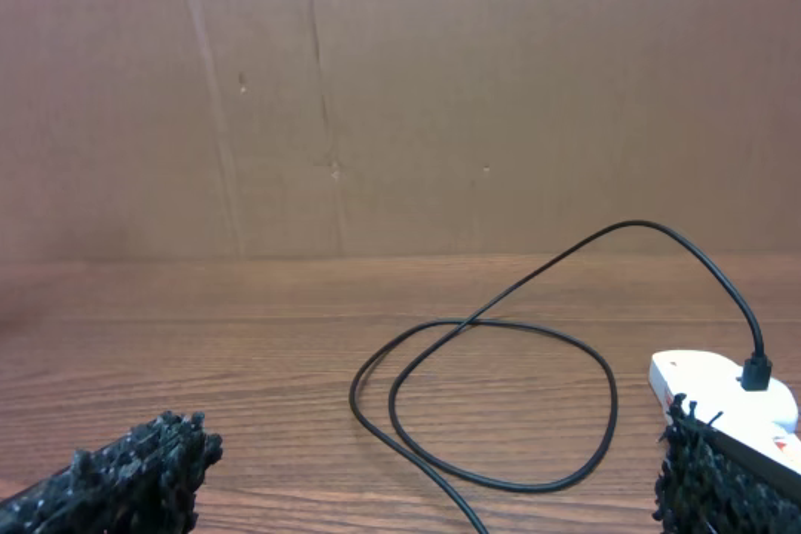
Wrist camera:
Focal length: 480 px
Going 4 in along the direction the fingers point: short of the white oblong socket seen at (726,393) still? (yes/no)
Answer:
Yes.
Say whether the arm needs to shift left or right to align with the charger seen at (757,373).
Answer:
right
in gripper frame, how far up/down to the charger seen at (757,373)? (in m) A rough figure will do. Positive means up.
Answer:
-0.11
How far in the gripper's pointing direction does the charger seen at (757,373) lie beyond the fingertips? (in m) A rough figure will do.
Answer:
0.16
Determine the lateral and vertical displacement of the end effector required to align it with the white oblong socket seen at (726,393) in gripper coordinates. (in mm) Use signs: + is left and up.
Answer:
[-174, -121]
